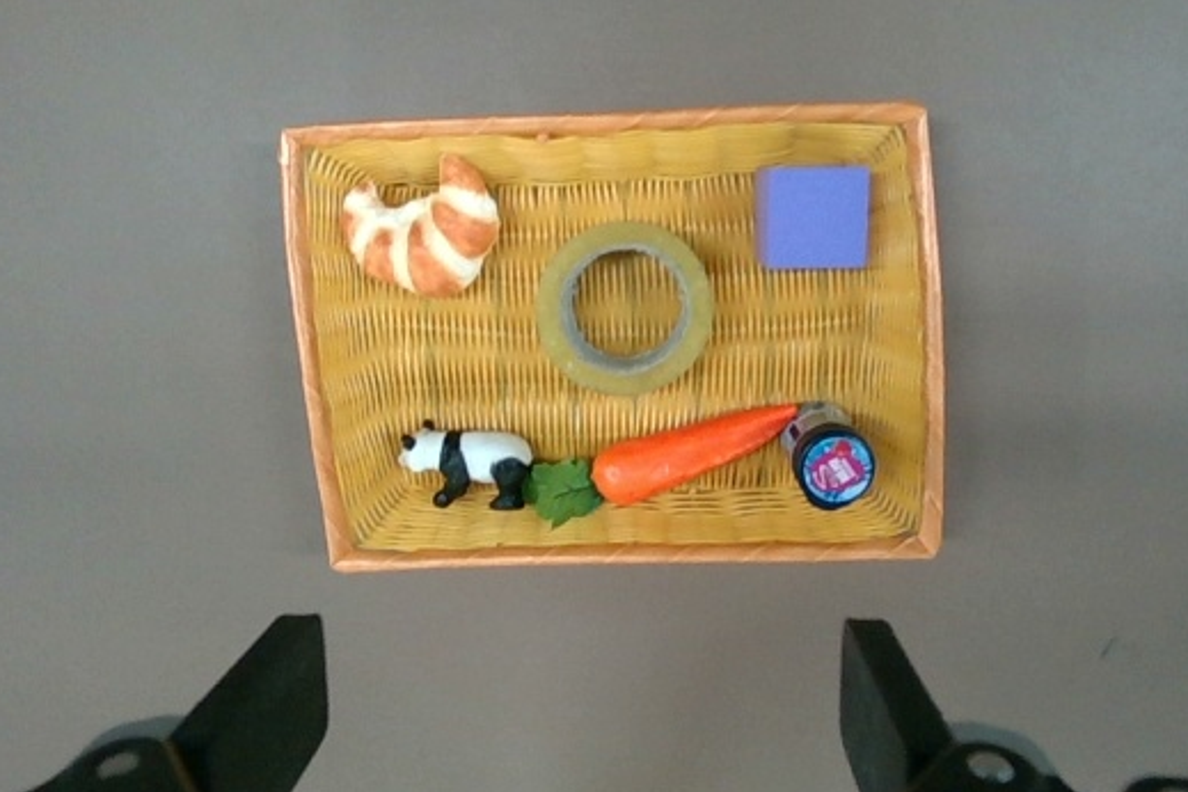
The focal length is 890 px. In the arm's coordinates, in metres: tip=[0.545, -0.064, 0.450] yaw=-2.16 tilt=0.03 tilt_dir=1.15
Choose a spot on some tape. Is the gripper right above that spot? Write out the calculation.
Tape: at (614, 374)
Going straight down, the gripper lands at: (643, 375)
Error right in the image: about -0.019 m
Error up in the image: about 0.002 m
Image right, in the arm's axes = (cos(yaw), sin(yaw)) = (cos(-2.16), sin(-2.16)) = (-0.556, -0.831)
Image up, in the arm's axes = (-sin(yaw), cos(yaw)) = (0.831, -0.556)
Move = error right * image right + error up * image up = -0.019 * (-0.556, -0.831) + 0.002 * (0.831, -0.556) = (0.012, 0.015) m
New position = tip + move = (0.545, -0.064) + (0.012, 0.015) = (0.557, -0.049) m
Length of the move = sqrt(0.012^2 + 0.015^2) = 0.019 m
Lined up (within 0.02 m)? 0.019 < 0.02, so yes
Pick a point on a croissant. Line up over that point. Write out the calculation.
Croissant: at (426, 246)
Going straight down, the gripper lands at: (643, 375)
Error right in the image: about -0.135 m
Error up in the image: about 0.084 m
Image right, in the arm's axes = (cos(yaw), sin(yaw)) = (cos(-2.16), sin(-2.16)) = (-0.556, -0.831)
Image up, in the arm's axes = (-sin(yaw), cos(yaw)) = (0.831, -0.556)
Move = error right * image right + error up * image up = -0.135 * (-0.556, -0.831) + 0.084 * (0.831, -0.556) = (0.145, 0.065) m
New position = tip + move = (0.545, -0.064) + (0.145, 0.065) = (0.690, 0.001) m
Length of the move = sqrt(0.145^2 + 0.065^2) = 0.159 m
Lined up to begin with (within 0.02 m)? 0.159 >= 0.02, so no
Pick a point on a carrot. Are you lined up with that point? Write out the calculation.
Carrot: at (635, 470)
Going straight down, the gripper lands at: (643, 375)
Error right in the image: about -0.007 m
Error up in the image: about -0.065 m
Image right, in the arm's axes = (cos(yaw), sin(yaw)) = (cos(-2.16), sin(-2.16)) = (-0.556, -0.831)
Image up, in the arm's axes = (-sin(yaw), cos(yaw)) = (0.831, -0.556)
Move = error right * image right + error up * image up = -0.007 * (-0.556, -0.831) + (-0.065) * (0.831, -0.556) = (-0.050, 0.042) m
New position = tip + move = (0.545, -0.064) + (-0.050, 0.042) = (0.495, -0.022) m
Length of the move = sqrt((-0.050)^2 + 0.042^2) = 0.065 m
Lined up (within 0.02 m)? 0.065 >= 0.02, so no
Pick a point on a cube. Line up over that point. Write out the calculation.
Cube: at (811, 211)
Going straight down, the gripper lands at: (643, 375)
Error right in the image: about 0.103 m
Error up in the image: about 0.101 m
Image right, in the arm's axes = (cos(yaw), sin(yaw)) = (cos(-2.16), sin(-2.16)) = (-0.556, -0.831)
Image up, in the arm's axes = (-sin(yaw), cos(yaw)) = (0.831, -0.556)
Move = error right * image right + error up * image up = 0.103 * (-0.556, -0.831) + 0.101 * (0.831, -0.556) = (0.027, -0.142) m
New position = tip + move = (0.545, -0.064) + (0.027, -0.142) = (0.572, -0.206) m
Length of the move = sqrt(0.027^2 + (-0.142)^2) = 0.145 m
Lined up to begin with (within 0.02 m)? 0.145 >= 0.02, so no
